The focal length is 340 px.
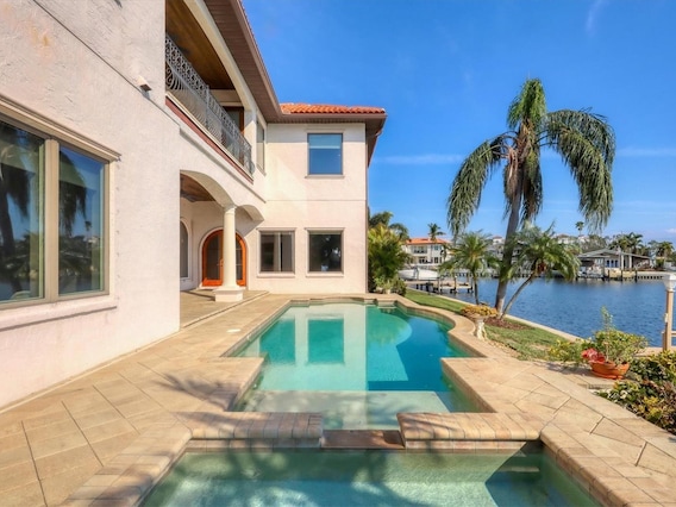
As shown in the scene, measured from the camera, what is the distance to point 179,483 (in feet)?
8.74

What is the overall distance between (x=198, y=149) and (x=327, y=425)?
706cm

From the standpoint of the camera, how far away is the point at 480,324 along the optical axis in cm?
725

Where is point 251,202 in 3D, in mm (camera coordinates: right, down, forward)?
(-3232, -1894, 12805)

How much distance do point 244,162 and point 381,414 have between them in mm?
10629

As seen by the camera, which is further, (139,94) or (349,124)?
(349,124)

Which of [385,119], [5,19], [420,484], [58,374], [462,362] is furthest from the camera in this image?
[385,119]

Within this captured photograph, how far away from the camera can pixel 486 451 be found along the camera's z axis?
3.12 metres

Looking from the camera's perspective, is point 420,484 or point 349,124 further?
point 349,124

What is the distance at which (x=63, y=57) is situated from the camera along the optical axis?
4.17 metres

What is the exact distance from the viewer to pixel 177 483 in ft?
8.73

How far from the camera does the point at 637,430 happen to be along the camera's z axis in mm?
3200

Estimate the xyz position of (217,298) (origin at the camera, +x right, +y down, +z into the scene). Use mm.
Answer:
(-4028, 1491, 11404)

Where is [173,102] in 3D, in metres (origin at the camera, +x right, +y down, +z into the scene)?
(-3.43, -3.13, 7.12)

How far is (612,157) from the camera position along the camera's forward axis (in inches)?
431

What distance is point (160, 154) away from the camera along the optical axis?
6474 mm

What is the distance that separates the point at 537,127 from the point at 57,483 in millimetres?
13728

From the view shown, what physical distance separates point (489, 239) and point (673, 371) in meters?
7.84

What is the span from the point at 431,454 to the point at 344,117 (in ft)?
45.0

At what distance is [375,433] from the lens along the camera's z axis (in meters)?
3.34

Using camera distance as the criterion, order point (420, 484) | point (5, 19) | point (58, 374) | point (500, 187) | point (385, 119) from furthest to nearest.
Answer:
point (385, 119) → point (500, 187) → point (58, 374) → point (5, 19) → point (420, 484)

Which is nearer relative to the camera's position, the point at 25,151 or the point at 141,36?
the point at 25,151

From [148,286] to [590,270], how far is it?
8050cm
